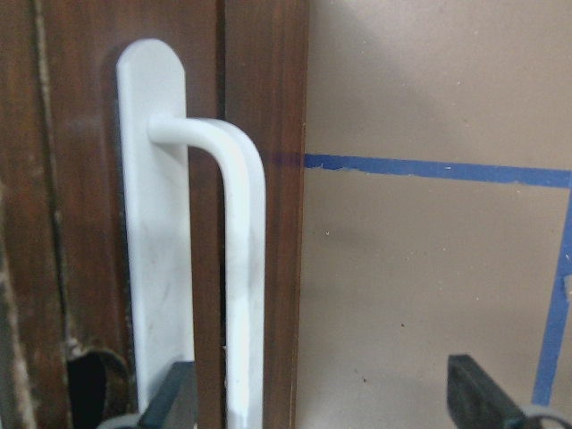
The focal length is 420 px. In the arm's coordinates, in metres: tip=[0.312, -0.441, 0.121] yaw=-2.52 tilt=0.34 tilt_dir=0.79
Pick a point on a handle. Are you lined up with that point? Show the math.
Handle: at (157, 133)
Where the gripper would land: (368, 273)
Offset right in the picture ≈ -0.033 m
Offset up in the picture ≈ 0.088 m
Picture right, in the arm's axes = (cos(yaw), sin(yaw)) = (cos(-2.52), sin(-2.52)) = (-0.813, -0.582)
Picture up, in the arm's axes = (-sin(yaw), cos(yaw)) = (0.582, -0.813)
Move = offset right * picture right + offset up * picture up = -0.033 * (-0.813, -0.582) + 0.088 * (0.582, -0.813) = (0.078, -0.052) m
New position = tip + move = (0.312, -0.441) + (0.078, -0.052) = (0.390, -0.493) m
Length of the move = sqrt(0.078^2 + (-0.052)^2) = 0.094 m
Lined up (within 0.02 m)? 0.094 >= 0.02, so no
